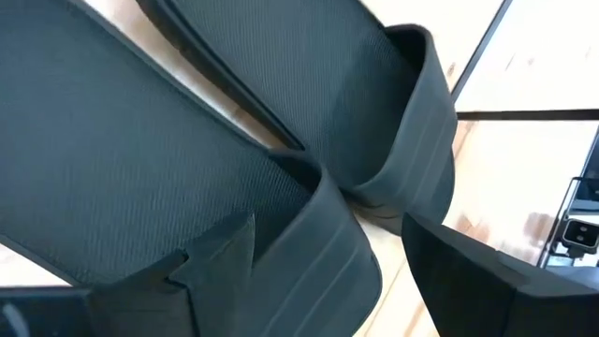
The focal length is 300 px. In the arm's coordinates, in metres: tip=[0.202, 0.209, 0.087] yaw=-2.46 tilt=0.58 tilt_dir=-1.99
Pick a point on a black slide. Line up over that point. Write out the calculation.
Black slide: at (136, 178)
Spot straight below the gripper: (304, 214)
Error right in the image: about -0.060 m
Error up in the image: about 0.015 m
Image right, in the arm's axes = (cos(yaw), sin(yaw)) = (cos(-2.46), sin(-2.46)) = (-0.777, -0.630)
Image up, in the arm's axes = (-sin(yaw), cos(yaw)) = (0.630, -0.777)
Move = error right * image right + error up * image up = -0.060 * (-0.777, -0.630) + 0.015 * (0.630, -0.777) = (0.056, 0.026) m
Target = tip + move = (0.202, 0.209) + (0.056, 0.026) = (0.258, 0.235) m
Length of the move = sqrt(0.056^2 + 0.026^2) = 0.062 m
Lined up before moving (within 0.02 m)? 0.062 >= 0.02, so no
